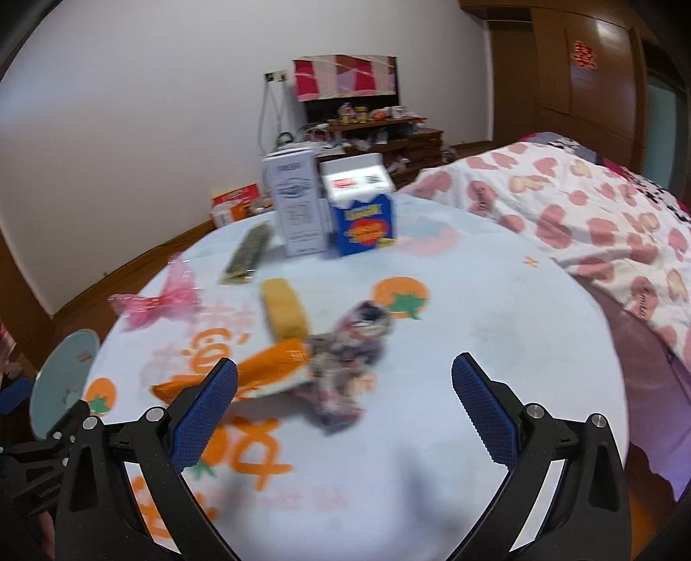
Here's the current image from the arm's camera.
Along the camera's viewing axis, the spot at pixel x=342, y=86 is 5.4 feet out.
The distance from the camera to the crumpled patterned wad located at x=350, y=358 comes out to 0.6 feet.
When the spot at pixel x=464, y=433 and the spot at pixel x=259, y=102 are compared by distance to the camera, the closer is the spot at pixel x=464, y=433.
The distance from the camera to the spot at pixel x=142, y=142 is 4.0 feet.
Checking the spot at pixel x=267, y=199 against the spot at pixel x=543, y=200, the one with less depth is the spot at pixel x=543, y=200.
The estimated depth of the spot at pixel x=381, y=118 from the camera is 5.7 feet.
